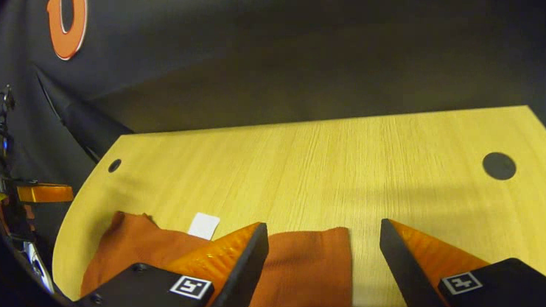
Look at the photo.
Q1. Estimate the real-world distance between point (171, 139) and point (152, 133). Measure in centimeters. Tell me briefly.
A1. The estimated distance from point (152, 133) to point (171, 139) is 10.8cm.

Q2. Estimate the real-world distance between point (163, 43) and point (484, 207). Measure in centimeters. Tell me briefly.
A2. The estimated distance from point (484, 207) to point (163, 43) is 56.6cm.

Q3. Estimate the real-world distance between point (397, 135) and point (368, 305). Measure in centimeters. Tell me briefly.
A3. The estimated distance from point (368, 305) to point (397, 135) is 30.6cm.

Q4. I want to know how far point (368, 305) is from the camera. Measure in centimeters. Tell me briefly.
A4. Point (368, 305) sits 19.6cm from the camera.

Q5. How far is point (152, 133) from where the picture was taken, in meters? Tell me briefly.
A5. The camera is separated from point (152, 133) by 0.621m.

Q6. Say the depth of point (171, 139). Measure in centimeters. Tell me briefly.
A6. Relative to the camera, point (171, 139) sits at a depth of 56.5cm.

